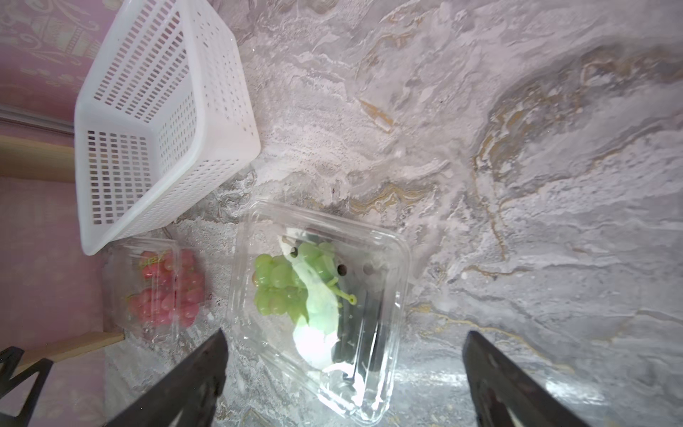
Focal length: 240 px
- Which way to the container seen at [321, 270] from the tool tip, left or right?
- Left.
- Given the gripper's current pointing direction, how far ahead of the fingertips is the container seen at [321, 270] (inches)?
- Approximately 3.9 in.
